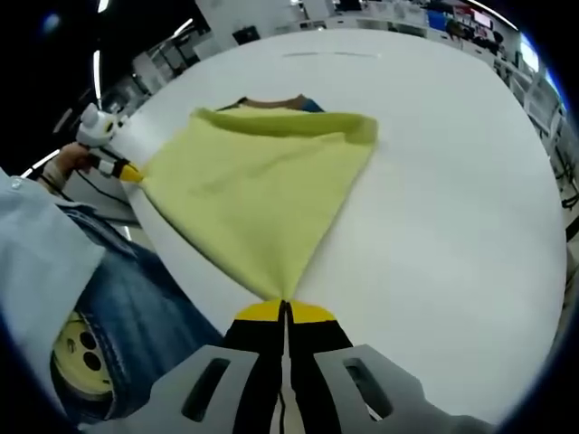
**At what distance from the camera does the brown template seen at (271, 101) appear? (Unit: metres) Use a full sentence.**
The z-distance from the camera to the brown template seen at (271, 101) is 0.263 metres.

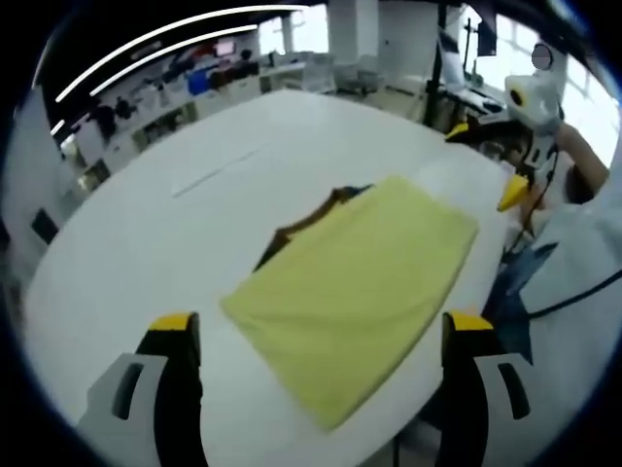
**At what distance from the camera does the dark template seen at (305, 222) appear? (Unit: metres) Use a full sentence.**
The z-distance from the camera to the dark template seen at (305, 222) is 0.314 metres.

